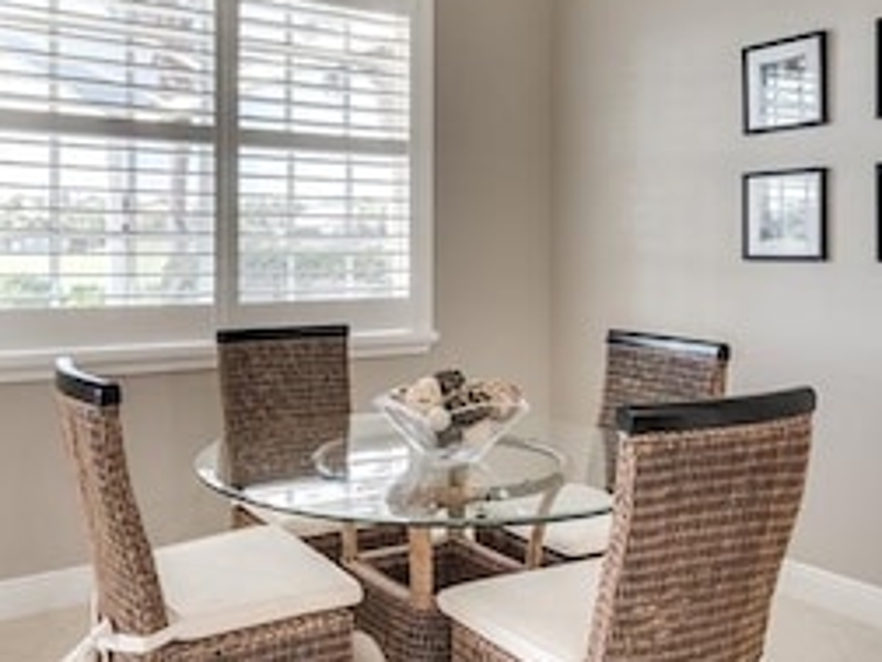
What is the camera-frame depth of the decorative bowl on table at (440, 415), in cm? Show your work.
Opposite edges: (373, 408), (525, 408)
Physical size across the view ≈ 36.6 cm
Apparent size = 525 − 373 = 152 px
Focal length ≈ 950 px
Depth = focal length × physical size / apparent size = 950 × 36.6 / 152 = 228.8 cm
